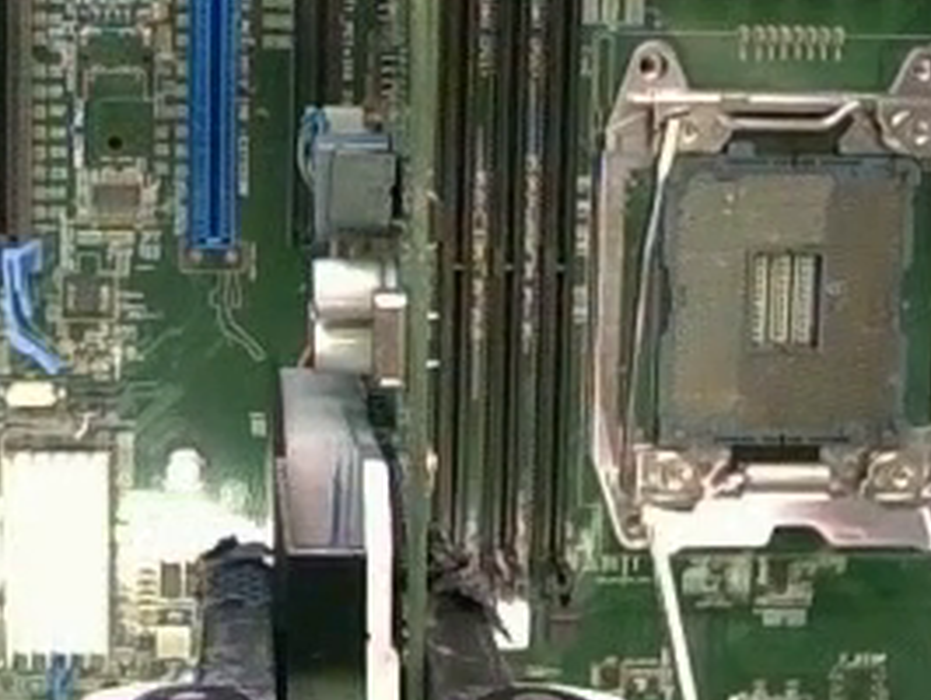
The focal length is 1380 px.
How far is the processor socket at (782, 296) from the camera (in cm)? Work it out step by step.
Physical size ≈ 8.0 cm
Edges: (782, 92), (782, 491)
Size in the image = 491 - 92 = 399 px
Distance from the camera = focal length · physical size / size in the image = 1380 · 8.0 / 399 = 27.7 cm
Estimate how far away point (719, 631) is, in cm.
28.5
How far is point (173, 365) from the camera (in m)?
0.277
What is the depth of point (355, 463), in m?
0.137
